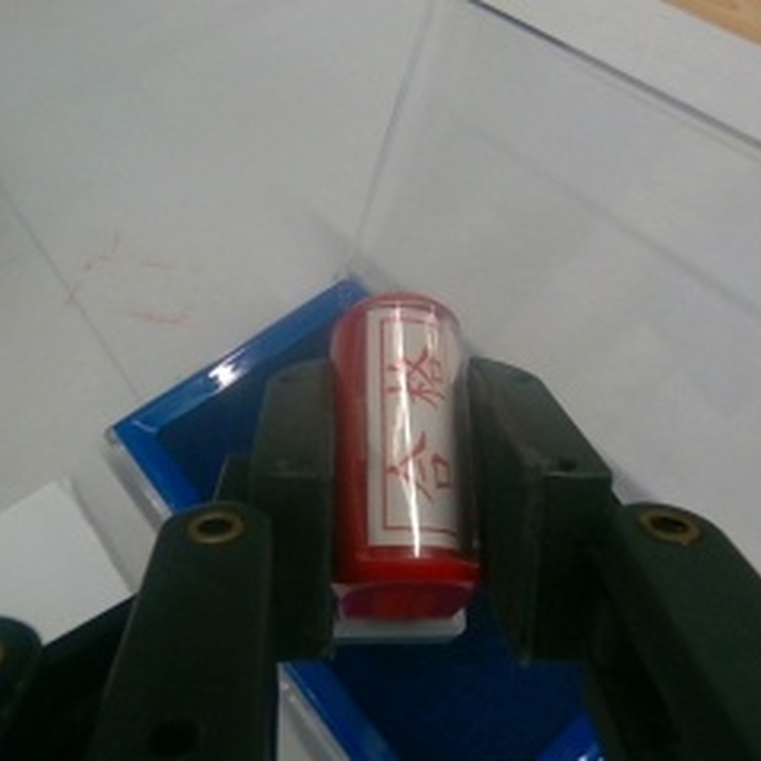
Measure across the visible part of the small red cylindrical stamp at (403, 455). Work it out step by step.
Real span ≈ 4.7 cm
Edge pixels: (399, 293), (408, 616)
Span in the image = sqrt((408 - 399)^2 + (616 - 293)^2) = 323 px
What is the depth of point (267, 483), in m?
0.075
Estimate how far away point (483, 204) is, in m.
0.190
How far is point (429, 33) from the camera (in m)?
0.168
